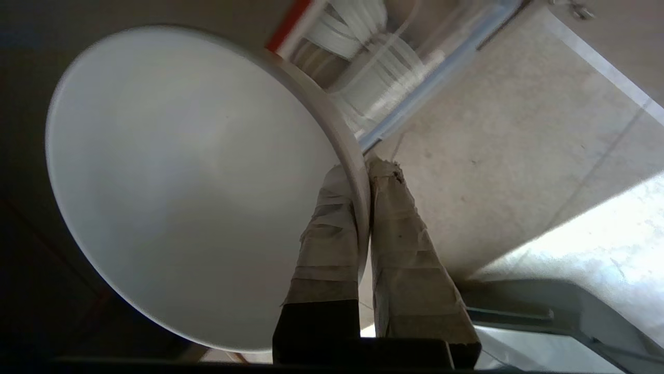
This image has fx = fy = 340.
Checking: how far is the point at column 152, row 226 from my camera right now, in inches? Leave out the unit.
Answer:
5.7
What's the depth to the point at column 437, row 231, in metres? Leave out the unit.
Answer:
0.747
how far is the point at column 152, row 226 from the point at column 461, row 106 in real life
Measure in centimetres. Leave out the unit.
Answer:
62.9
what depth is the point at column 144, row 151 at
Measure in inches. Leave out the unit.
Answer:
5.4
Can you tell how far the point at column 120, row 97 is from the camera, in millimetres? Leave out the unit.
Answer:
118
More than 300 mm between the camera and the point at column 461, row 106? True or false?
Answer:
True.
